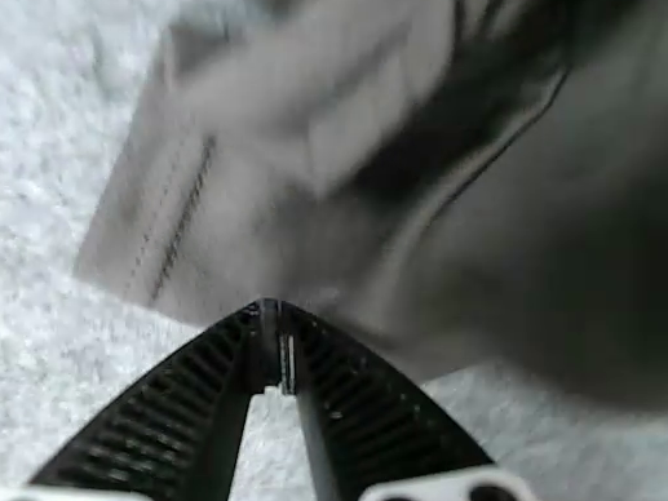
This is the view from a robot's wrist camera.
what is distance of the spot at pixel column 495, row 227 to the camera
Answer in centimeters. Around 13.3cm.
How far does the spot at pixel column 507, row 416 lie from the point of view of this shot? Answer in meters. The depth is 0.154m.
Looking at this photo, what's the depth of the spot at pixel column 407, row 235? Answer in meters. The depth is 0.134m.
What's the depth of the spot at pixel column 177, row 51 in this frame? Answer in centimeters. Roughly 11.9cm from the viewpoint.
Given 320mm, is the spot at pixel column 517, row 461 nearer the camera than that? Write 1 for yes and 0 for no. 1
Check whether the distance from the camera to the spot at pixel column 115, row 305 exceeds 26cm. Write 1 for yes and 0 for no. 0
